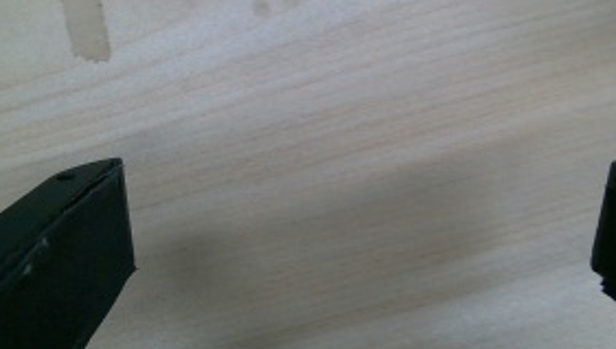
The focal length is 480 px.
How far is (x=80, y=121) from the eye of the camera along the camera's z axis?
0.118 meters

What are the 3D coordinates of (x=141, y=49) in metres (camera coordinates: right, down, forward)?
(-0.042, -0.032, 0.120)

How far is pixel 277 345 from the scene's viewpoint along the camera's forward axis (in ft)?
0.380

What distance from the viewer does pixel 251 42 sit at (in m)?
0.121

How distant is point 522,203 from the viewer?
0.121m

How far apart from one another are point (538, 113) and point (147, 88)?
10.1cm

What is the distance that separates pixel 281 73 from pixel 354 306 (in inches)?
2.39

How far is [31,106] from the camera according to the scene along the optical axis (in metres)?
0.118

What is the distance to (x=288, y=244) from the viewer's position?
4.64 inches

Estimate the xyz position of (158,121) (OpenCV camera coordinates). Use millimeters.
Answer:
(-37, -13, 119)

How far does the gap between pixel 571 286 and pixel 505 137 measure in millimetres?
41

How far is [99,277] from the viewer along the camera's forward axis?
8.0 centimetres

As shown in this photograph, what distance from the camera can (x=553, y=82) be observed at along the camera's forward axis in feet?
0.405

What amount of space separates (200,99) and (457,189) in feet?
0.226

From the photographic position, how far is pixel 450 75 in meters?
0.123

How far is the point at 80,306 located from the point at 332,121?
0.070 m

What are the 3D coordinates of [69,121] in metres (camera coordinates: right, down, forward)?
(-0.059, -0.013, 0.118)
